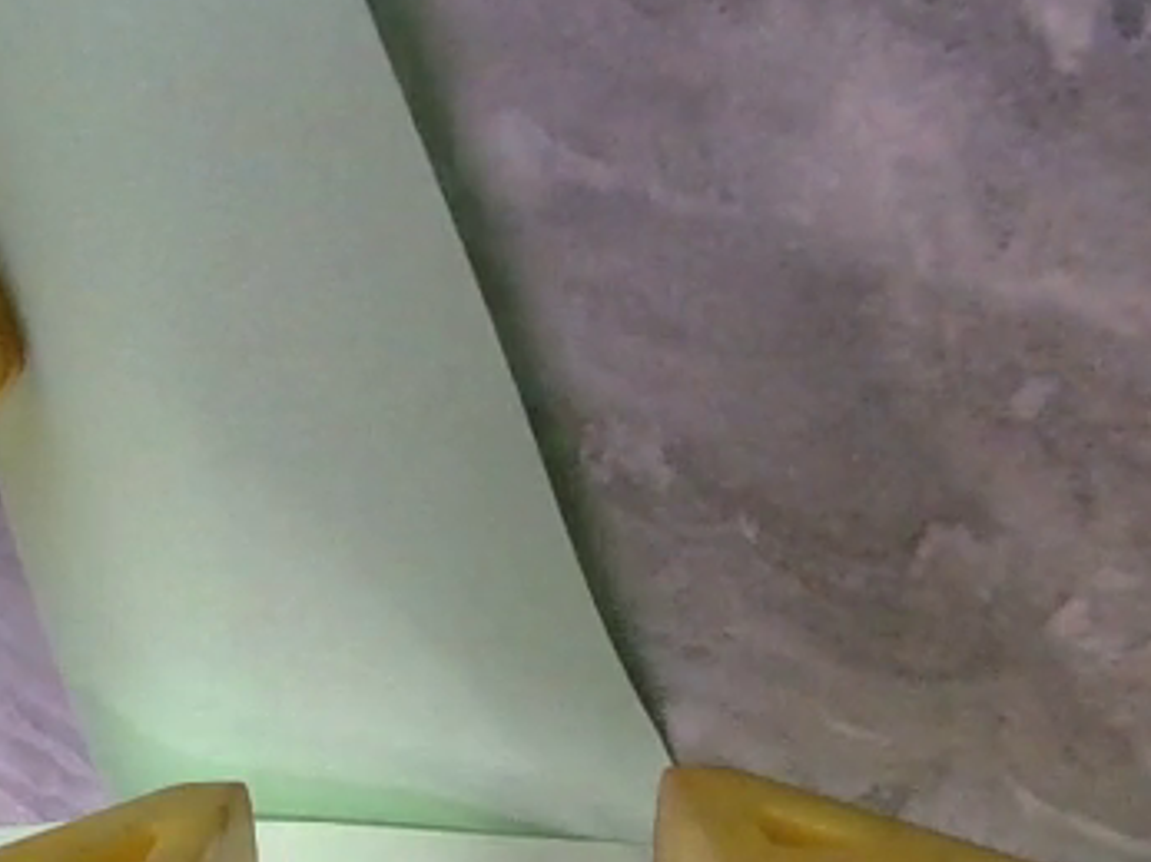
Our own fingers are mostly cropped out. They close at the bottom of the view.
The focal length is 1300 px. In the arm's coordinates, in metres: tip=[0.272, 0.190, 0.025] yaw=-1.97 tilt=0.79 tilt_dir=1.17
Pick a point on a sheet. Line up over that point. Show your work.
Sheet: pixel (210, 313)
Where the gripper would land: (562, 756)
Gap right in the image ≈ -0.039 m
Gap up in the image ≈ 0.027 m
Image right, in the arm's axes = (cos(yaw), sin(yaw)) = (cos(-1.97), sin(-1.97)) = (-0.389, -0.921)
Image up, in the arm's axes = (-sin(yaw), cos(yaw)) = (0.921, -0.389)
Move = gap right × image right + gap up × image up = -0.039 × (-0.389, -0.921) + 0.027 × (0.921, -0.389) = (0.040, 0.025) m
Goal = tip + move = (0.272, 0.190) + (0.040, 0.025) = (0.312, 0.215) m
Length of the move = √(0.040² + 0.025²) = 0.047 m
Lined up to begin with (within 0.02 m)? 0.047 ≥ 0.02, so no
